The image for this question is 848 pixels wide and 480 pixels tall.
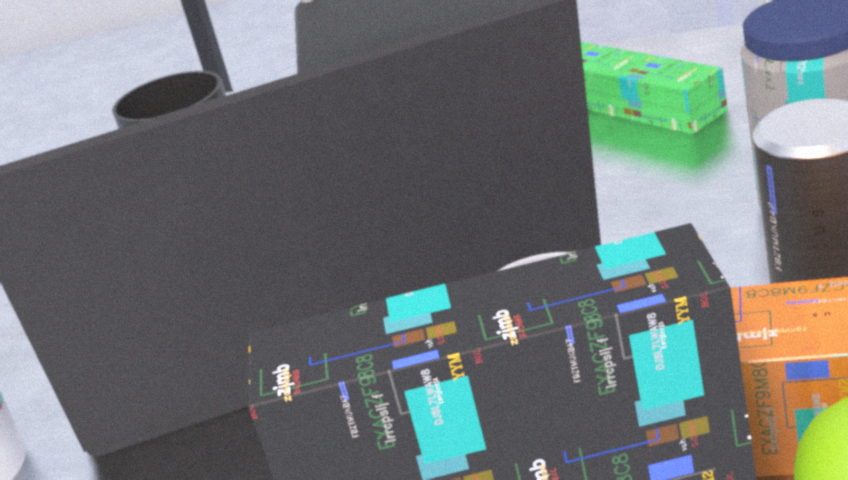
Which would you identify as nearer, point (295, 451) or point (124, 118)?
point (295, 451)

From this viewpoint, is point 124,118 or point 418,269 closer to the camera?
point 418,269

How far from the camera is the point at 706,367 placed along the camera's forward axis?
0.605m

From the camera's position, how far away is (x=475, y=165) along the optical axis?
2.657 ft

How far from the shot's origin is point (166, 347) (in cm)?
82.3

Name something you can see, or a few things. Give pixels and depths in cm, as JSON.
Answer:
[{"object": "laptop", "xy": [292, 212], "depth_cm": 79.1}]

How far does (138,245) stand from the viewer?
30.42 inches

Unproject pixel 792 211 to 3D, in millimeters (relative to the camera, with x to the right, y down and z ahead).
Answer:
(202, -16, 769)

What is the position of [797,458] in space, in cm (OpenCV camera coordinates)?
(17.3, 10.1, 64.8)

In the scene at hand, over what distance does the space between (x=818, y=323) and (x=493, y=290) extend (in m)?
0.179

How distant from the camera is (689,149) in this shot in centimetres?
103.8

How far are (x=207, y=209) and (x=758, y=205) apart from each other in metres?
0.387

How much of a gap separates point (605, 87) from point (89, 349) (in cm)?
48.4

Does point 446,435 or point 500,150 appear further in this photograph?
point 500,150

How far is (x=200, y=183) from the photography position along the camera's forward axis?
2.494ft

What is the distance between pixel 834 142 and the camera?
0.746 metres

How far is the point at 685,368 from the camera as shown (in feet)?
1.982

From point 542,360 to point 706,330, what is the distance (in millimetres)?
71
